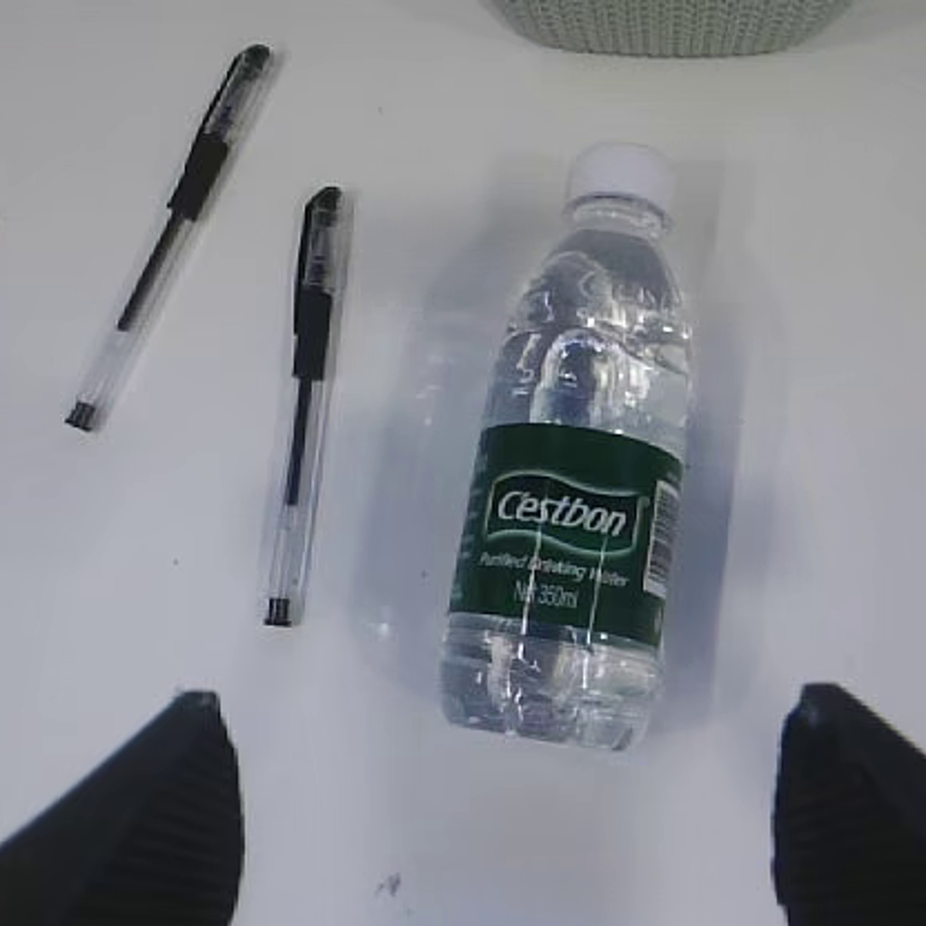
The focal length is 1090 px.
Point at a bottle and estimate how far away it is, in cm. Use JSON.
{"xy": [573, 506], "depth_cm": 28.6}
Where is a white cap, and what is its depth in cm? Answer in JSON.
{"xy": [611, 168], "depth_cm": 32.4}
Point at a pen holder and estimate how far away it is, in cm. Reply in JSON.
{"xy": [691, 38], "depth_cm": 36.0}
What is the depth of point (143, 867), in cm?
9.1
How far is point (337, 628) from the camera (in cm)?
34.7
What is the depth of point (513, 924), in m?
0.320
